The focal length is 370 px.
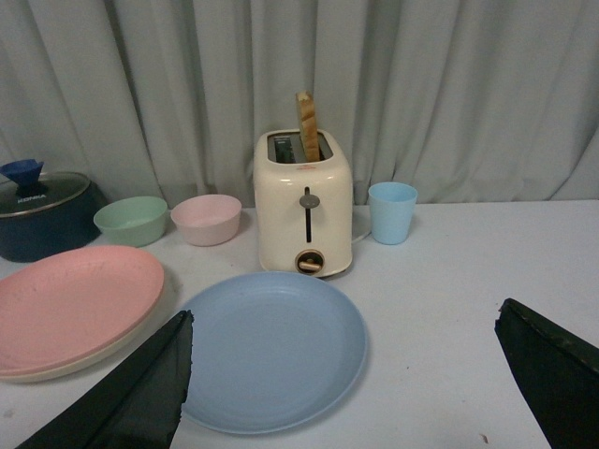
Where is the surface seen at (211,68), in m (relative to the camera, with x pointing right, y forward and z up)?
(-0.135, 0.564, 0.244)

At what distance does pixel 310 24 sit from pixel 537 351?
57.6 centimetres

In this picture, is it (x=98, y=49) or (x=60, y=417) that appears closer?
(x=60, y=417)

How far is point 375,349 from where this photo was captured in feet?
1.40

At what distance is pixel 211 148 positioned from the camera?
2.119ft

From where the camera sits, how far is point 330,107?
0.60 metres

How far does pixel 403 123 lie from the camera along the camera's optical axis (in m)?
0.62

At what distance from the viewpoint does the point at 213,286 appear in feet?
1.58

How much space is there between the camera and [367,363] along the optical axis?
0.41 meters

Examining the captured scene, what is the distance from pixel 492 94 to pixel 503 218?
22.1cm

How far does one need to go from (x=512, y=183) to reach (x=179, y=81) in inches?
24.34

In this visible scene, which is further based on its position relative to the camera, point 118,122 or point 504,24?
point 118,122

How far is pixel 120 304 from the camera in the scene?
48.8cm

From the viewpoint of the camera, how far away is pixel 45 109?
611mm

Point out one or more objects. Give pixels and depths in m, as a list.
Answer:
- pink plate (74, 304): 0.491 m
- blue plate (270, 345): 0.424 m

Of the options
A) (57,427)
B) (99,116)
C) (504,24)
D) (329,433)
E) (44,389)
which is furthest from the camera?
(99,116)

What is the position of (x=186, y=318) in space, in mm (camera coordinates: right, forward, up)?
(-29, 96, -23)

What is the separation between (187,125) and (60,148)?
0.24 meters
